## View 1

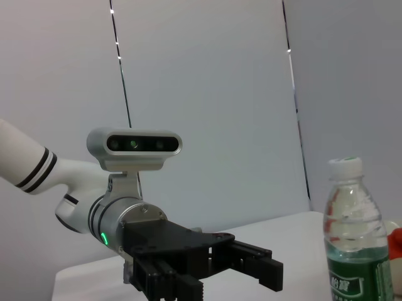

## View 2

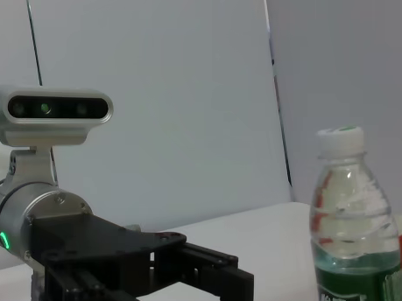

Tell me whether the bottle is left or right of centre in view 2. Right
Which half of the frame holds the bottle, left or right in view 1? Right
